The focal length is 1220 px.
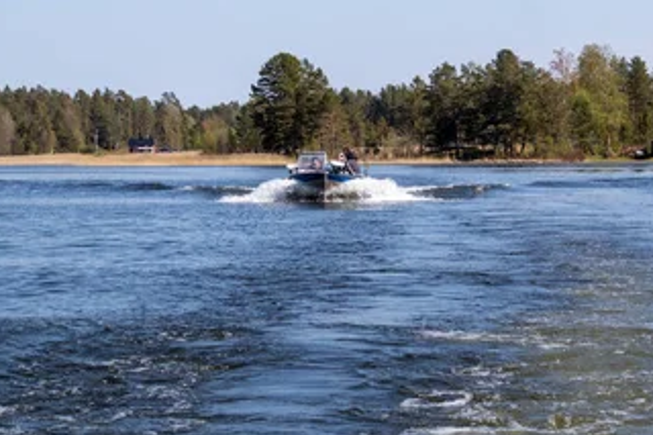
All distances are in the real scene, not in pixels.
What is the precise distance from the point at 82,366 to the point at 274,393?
372cm

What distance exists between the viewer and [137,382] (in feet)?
56.4

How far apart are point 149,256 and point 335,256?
5.57 meters

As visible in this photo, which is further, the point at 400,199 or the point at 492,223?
the point at 400,199

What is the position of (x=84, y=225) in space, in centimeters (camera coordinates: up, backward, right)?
(-33, -5160, -1011)

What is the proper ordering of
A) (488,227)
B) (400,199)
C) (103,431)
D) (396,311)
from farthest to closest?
1. (400,199)
2. (488,227)
3. (396,311)
4. (103,431)

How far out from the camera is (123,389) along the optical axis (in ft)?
55.1

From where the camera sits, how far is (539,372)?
17.1 meters

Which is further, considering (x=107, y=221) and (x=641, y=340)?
(x=107, y=221)

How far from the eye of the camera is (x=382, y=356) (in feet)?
61.0

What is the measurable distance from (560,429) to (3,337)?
36.4 ft

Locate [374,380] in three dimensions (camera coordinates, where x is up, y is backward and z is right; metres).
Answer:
(-2.23, -16.77, 0.66)

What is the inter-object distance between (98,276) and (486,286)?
10.00m

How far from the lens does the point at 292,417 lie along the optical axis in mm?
14737

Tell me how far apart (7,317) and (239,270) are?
9.55 meters

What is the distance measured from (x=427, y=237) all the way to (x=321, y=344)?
76.6 ft

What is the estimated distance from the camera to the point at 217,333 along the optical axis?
21.4 m

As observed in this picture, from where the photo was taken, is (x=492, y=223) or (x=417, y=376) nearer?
(x=417, y=376)

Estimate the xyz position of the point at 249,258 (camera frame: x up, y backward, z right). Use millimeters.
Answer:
(-1202, -36229, -2255)

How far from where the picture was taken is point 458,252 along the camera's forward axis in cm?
3696

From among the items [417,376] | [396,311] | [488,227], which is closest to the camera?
[417,376]

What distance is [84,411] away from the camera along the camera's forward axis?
15469 millimetres

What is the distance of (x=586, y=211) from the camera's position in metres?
56.5
